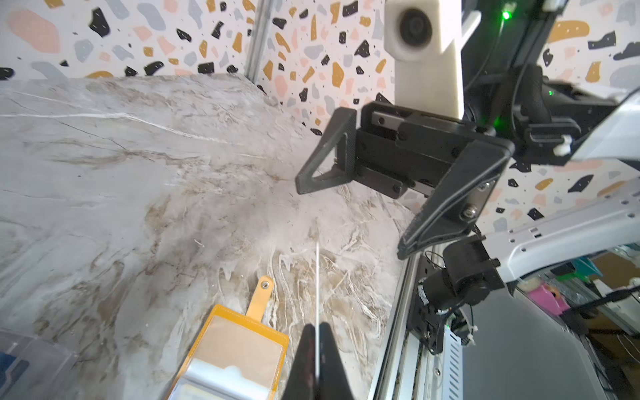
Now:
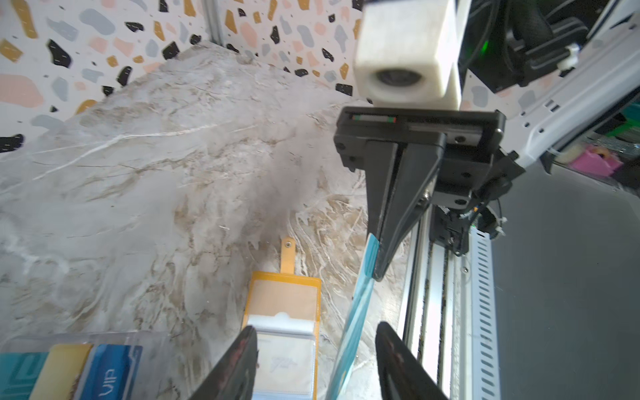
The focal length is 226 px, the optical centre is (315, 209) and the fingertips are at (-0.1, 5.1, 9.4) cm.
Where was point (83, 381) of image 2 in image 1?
out of view
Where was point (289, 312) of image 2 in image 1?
[243, 369]
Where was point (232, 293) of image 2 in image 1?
[181, 323]
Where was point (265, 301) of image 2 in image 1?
[218, 346]
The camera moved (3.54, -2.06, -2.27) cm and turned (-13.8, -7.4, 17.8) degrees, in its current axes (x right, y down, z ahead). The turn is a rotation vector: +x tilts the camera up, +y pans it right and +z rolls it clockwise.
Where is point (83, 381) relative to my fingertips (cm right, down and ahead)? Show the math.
In image 1: out of view, so can't triangulate
Depth by eye ≈ 21.3 cm
Right of the camera ≈ -22.1 cm
Down from the camera ≈ 15.1 cm
Offset = (right, down, depth) - fingertips = (-22.1, 15.1, 21.3) - (-0.1, 5.1, 9.4) = (-22.0, 10.0, 11.9) cm
Is that point where the fingertips would close? no
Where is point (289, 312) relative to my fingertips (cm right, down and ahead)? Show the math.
In image 1: (243, 369)
Lens distortion: small, but non-square pixels can throw off triangulation
Depth by eye ≈ 31.7 cm
Right of the camera ≈ -3.7 cm
Down from the camera ≈ 13.4 cm
Offset = (right, down, depth) - fingertips = (-3.7, 13.4, 31.7) - (-0.1, 5.1, 9.4) = (-3.6, 8.3, 22.3) cm
Is that point where the fingertips would close? no
